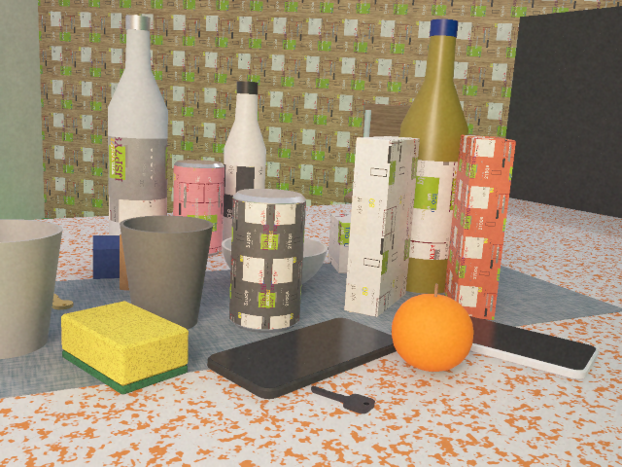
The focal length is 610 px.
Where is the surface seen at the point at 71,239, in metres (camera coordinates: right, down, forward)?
(-0.337, 0.009, 0.859)

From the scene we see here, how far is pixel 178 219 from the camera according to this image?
579mm

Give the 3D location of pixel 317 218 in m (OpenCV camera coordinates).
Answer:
(0.012, -0.028, 1.137)

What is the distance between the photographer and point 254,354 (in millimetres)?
477

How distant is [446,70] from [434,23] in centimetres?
5.2

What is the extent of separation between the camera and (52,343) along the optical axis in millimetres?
496

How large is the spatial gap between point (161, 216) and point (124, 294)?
0.110 meters

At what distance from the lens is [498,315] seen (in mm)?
632

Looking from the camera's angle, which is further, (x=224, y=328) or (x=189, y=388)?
(x=224, y=328)

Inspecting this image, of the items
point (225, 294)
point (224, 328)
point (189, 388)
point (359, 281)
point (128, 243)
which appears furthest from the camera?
point (225, 294)

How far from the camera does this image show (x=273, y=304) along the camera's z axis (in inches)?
21.20

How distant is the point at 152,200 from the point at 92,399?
0.420 meters

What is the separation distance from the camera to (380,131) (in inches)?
112.79

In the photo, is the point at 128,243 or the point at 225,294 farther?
the point at 225,294

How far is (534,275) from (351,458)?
53.0cm

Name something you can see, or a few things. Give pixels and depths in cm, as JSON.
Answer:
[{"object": "cup", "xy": [167, 265], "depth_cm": 51.3}, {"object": "key", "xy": [348, 402], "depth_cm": 42.0}, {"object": "box", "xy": [380, 223], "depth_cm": 58.8}, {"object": "block", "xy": [106, 257], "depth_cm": 67.7}]

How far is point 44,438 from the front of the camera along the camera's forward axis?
36.1 cm

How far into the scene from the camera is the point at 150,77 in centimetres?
78.4
